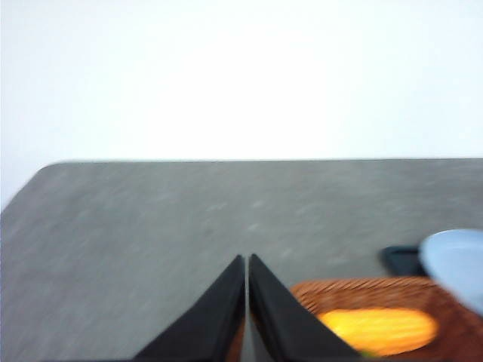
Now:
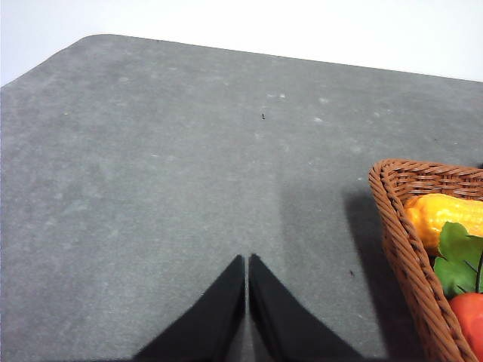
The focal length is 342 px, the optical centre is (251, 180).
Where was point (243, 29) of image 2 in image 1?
[183, 144]
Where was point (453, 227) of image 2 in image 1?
hidden
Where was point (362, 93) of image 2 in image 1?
[288, 191]
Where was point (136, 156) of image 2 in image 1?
[103, 300]
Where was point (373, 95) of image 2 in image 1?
[297, 191]
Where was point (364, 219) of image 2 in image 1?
hidden
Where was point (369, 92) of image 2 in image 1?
[293, 188]
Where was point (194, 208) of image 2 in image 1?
hidden
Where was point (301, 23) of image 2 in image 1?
[231, 134]
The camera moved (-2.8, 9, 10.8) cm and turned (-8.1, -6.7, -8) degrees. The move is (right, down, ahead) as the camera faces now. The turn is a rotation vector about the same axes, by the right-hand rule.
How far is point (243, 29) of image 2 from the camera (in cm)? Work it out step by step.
Match in image 1: (183, 144)
Lens distortion: small
With the camera's turn undone = (183, 144) rotated by (8.1, 6.7, 8) degrees = (232, 89)
Shift in y = 89 - 29 = 60 px
Pixels from centre = 89 - 180 = -91 px
Depth = (focal length * move down - pixels from centre * move ahead) / shift = (342 * 9 - (-91) * 10.8) / 60 = (3078 - (-982.8)) / 60 = 4060.8 / 60 = 67.7 cm
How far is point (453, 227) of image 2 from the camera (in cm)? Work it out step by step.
Match in image 1: hidden, so can't triangulate
Depth by eye ~ 22.0 cm
